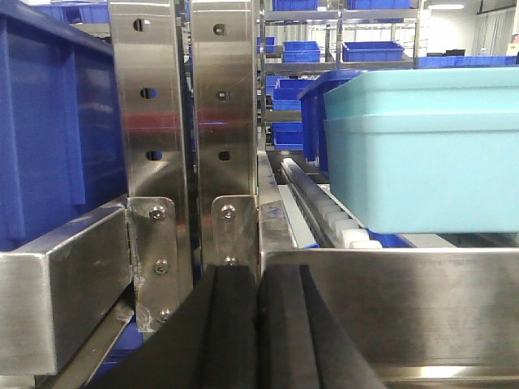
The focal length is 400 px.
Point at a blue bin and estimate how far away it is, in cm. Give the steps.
Location: (426, 146)
Edges: (421, 70), (423, 232)
Size in the image = √((423 - 421)² + (232 - 70)²) = 162 px
Real size ≈ 13.4 cm
Depth = focal length · real size / size in the image = 400 · 13.4 / 162 = 33.1 cm
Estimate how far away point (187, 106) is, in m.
0.323
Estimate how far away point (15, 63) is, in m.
0.276
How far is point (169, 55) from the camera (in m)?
0.301
